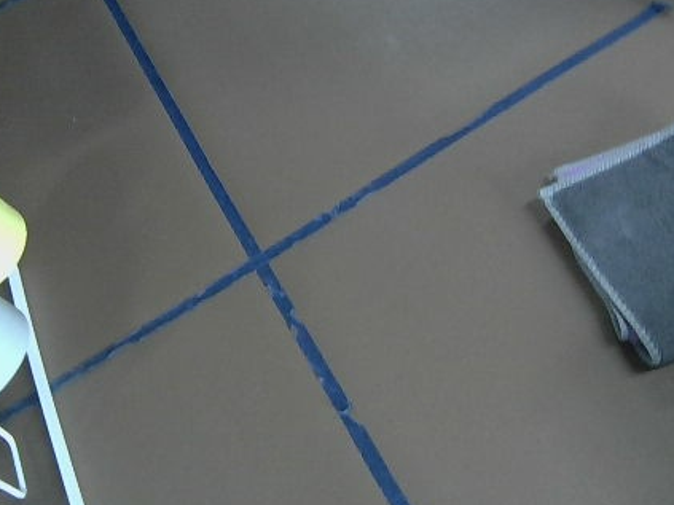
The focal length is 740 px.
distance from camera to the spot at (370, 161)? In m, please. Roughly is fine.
0.53 metres
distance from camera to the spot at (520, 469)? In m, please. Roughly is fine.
0.41 metres
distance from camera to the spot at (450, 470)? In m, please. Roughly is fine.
0.42 metres
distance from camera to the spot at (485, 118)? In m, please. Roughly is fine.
0.52 metres
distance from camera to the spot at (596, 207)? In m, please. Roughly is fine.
0.45 metres
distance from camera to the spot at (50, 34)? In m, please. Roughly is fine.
0.68 metres
